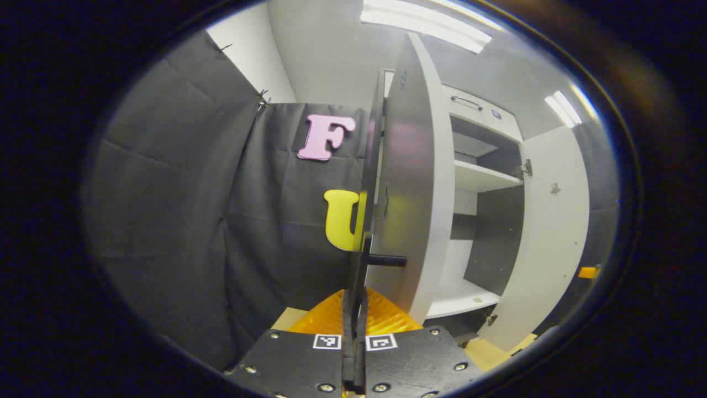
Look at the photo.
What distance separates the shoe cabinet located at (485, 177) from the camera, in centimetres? 16.2 cm
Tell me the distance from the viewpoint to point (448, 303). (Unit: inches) 6.0 in
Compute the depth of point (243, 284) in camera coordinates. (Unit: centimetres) 30.1 cm
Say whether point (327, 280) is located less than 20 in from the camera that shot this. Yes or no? yes
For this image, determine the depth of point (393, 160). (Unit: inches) 6.1 in
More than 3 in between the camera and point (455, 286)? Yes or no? yes
